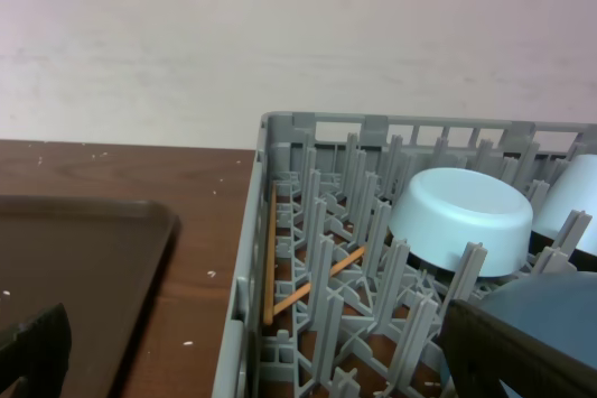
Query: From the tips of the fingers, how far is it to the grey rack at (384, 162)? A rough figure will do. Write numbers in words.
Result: eighteen inches
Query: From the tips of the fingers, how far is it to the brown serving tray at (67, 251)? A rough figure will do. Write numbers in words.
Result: fourteen inches
